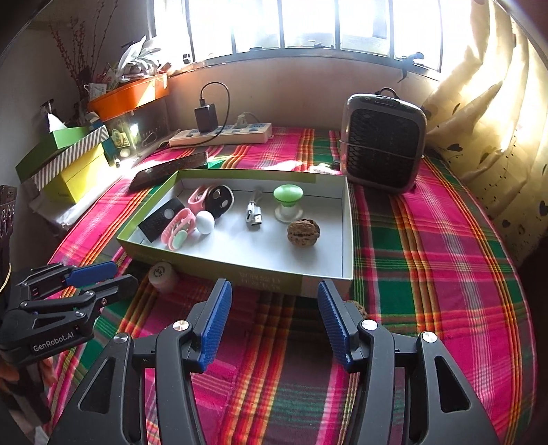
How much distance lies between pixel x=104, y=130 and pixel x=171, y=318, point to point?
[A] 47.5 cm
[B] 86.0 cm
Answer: A
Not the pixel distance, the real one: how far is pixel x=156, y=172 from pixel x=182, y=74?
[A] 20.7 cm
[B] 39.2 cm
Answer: B
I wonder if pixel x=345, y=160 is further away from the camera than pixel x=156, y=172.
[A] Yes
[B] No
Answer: B
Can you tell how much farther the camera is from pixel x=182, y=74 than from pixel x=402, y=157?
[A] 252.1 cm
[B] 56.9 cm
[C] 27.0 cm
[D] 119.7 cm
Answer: C
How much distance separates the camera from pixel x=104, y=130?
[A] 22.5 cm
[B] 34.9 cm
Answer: B
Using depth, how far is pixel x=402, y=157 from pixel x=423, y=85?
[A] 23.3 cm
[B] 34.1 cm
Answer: B
